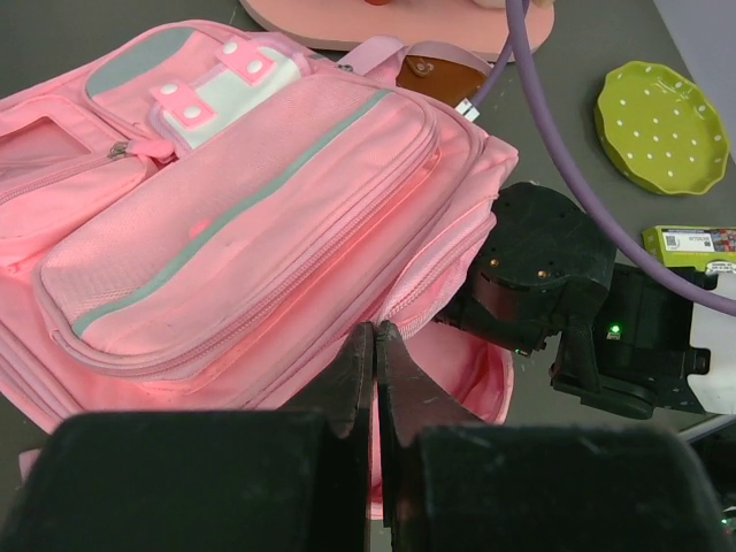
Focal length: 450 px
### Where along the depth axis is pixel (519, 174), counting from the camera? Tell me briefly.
I'd say 53.1 cm.

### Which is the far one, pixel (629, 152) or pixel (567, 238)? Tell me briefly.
Looks like pixel (629, 152).

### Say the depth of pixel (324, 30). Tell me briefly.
49.1 cm or so.

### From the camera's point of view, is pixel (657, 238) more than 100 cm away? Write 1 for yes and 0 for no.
0

